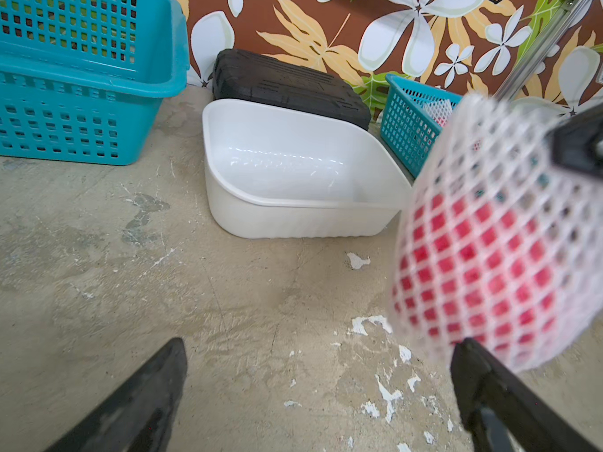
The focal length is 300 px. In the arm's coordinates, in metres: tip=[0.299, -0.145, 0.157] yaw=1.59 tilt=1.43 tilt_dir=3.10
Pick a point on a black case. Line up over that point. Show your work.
Black case: at (251, 77)
Where the gripper would land: below the picture
Error right in the picture ≈ -0.079 m
Error up in the picture ≈ 0.370 m
Picture right, in the arm's axes = (cos(yaw), sin(yaw)) = (cos(1.59), sin(1.59)) = (-0.019, 1.000)
Picture up, in the arm's axes = (-sin(yaw), cos(yaw)) = (-1.000, -0.019)
Move = error right × picture right + error up × picture up = -0.079 × (-0.019, 1.000) + 0.370 × (-1.000, -0.019) = (-0.368, -0.086) m
Goal = tip + move = (0.299, -0.145) + (-0.368, -0.086) = (-0.069, -0.231) m
Length of the move = √((-0.368)² + (-0.086)²) = 0.378 m
Lined up already (within 0.02 m)? 0.378 ≥ 0.02, so no
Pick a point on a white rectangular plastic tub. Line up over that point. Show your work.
White rectangular plastic tub: at (302, 175)
Where the gripper would land: below the picture
Error right in the picture ≈ 0.025 m
Error up in the picture ≈ 0.294 m
Picture right, in the arm's axes = (cos(yaw), sin(yaw)) = (cos(1.59), sin(1.59)) = (-0.019, 1.000)
Picture up, in the arm's axes = (-sin(yaw), cos(yaw)) = (-1.000, -0.019)
Move = error right × picture right + error up × picture up = 0.025 × (-0.019, 1.000) + 0.294 × (-1.000, -0.019) = (-0.294, 0.019) m
Goal = tip + move = (0.299, -0.145) + (-0.294, 0.019) = (0.005, -0.126) m
Length of the move = √((-0.294)² + 0.019²) = 0.295 m
Lined up already (within 0.02 m)? 0.295 ≥ 0.02, so no
